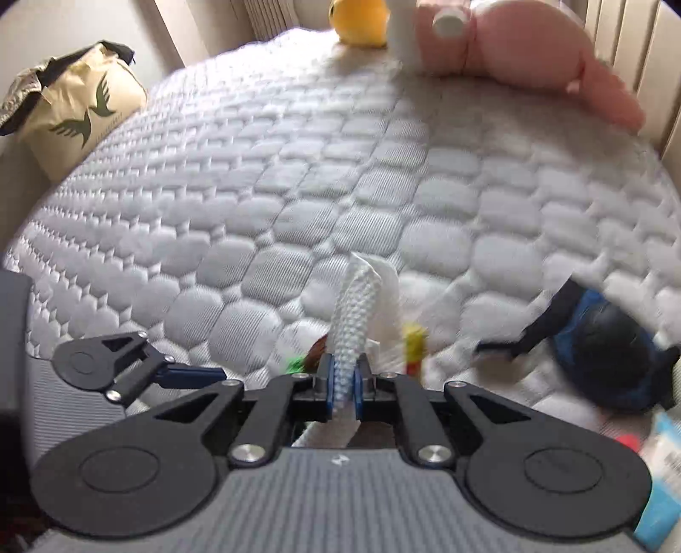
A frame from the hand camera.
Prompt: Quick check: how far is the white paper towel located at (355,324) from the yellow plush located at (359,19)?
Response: 60.5 centimetres.

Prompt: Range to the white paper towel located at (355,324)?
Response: 13.5 centimetres.

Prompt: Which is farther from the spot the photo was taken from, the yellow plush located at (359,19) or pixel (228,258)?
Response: The yellow plush located at (359,19).

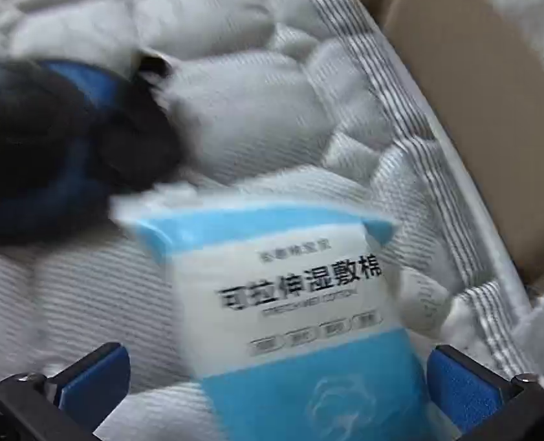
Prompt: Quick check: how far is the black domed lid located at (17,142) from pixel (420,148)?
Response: 17.3 centimetres.

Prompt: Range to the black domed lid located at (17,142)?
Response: 16.5 centimetres.

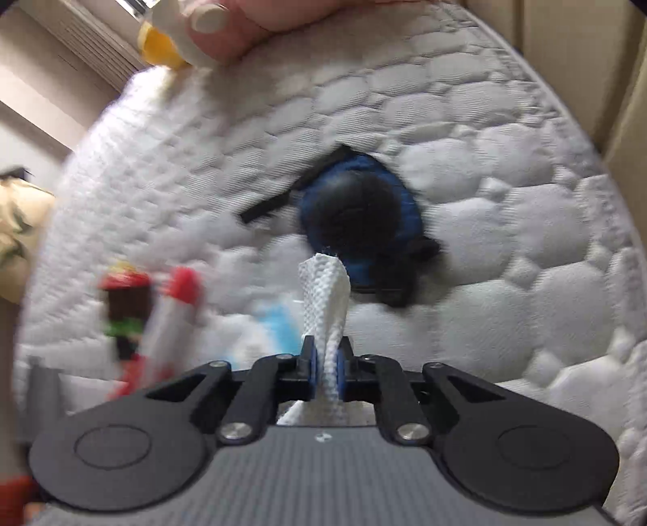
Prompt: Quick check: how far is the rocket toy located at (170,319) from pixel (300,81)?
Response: 34.3 centimetres.

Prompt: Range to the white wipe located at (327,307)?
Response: 13.1 centimetres.

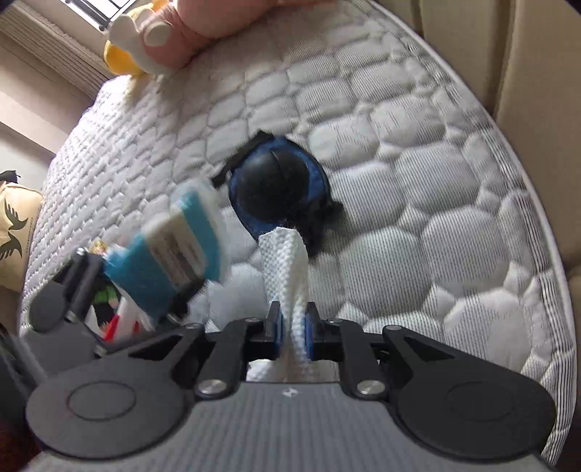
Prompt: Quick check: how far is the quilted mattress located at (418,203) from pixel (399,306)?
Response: 8.5 centimetres.

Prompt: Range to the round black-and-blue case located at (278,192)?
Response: 24.0 centimetres.

